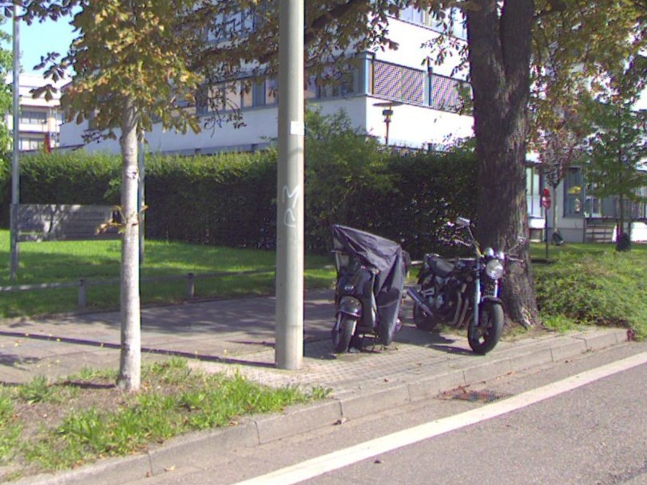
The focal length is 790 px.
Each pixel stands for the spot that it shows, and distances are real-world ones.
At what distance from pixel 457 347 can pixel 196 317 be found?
11.3ft

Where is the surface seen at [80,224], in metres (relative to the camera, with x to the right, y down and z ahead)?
(-4.62, -0.32, 14.57)

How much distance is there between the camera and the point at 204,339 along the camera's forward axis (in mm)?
8940

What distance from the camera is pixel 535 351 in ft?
30.5

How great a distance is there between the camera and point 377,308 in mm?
8902

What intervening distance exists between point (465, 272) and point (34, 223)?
26.1 ft

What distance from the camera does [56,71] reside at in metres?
5.95

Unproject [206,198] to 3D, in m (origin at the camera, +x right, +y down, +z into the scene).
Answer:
(-3.94, -1.43, 26.48)

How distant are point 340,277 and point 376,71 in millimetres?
22526

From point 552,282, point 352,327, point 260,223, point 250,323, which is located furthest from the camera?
point 260,223

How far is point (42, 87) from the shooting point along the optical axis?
18.9 ft

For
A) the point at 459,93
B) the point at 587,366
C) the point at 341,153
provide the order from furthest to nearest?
1. the point at 341,153
2. the point at 459,93
3. the point at 587,366

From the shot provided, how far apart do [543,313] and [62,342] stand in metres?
7.02

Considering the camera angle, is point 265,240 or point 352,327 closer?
point 352,327

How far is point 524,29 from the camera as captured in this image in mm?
13685

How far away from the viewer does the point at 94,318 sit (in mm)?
9914

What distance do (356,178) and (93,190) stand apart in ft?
39.9

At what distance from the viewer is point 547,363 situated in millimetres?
9241

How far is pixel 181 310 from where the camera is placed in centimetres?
1103

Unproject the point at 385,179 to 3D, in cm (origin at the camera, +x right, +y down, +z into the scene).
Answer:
(141, -147, 1969)

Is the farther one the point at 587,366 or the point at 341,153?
the point at 341,153

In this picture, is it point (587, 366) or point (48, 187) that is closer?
point (587, 366)

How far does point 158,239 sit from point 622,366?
64.3 feet
